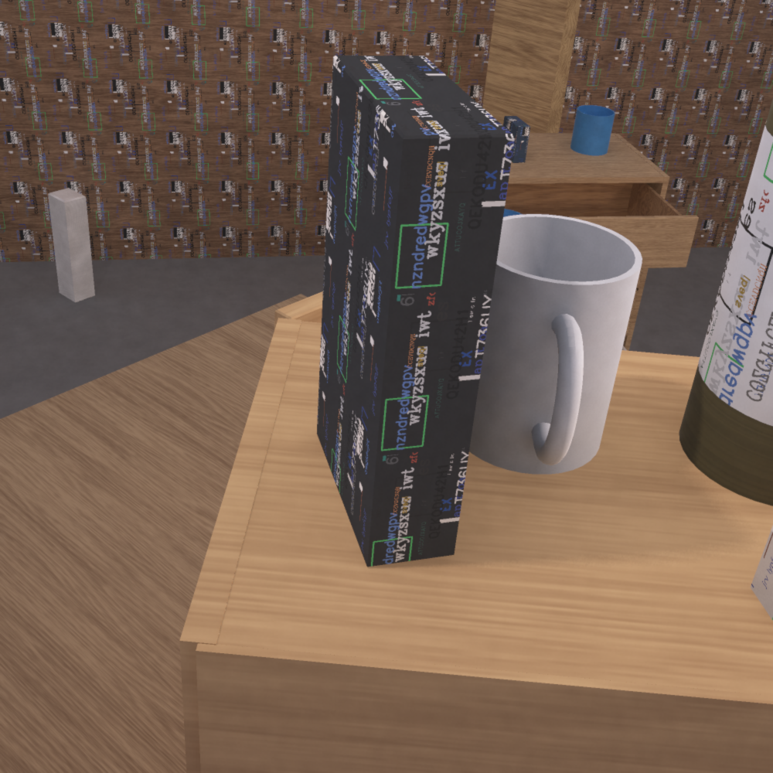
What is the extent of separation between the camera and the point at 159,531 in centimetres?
107.3

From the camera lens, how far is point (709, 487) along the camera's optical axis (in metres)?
0.458

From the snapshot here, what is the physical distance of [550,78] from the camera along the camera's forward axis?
8.973 feet

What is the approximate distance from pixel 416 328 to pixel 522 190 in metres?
2.050

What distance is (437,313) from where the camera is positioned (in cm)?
34.0

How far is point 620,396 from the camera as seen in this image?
20.42 inches

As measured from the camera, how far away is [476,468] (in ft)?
1.499

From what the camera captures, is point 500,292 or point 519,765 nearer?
point 519,765

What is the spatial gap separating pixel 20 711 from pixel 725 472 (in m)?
0.670

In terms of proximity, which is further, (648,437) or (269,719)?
(648,437)

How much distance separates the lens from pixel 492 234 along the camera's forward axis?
32.9cm

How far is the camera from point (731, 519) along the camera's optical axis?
43.9cm

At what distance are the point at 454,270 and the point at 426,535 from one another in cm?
11.6

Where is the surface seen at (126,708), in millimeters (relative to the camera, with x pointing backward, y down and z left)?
(-876, 282, 228)

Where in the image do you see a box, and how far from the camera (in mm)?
[406,297], 333 mm

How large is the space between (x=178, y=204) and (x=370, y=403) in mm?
2925

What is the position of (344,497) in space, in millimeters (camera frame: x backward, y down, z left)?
(-424, 47, 18)

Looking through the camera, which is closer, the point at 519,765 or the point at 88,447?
the point at 519,765
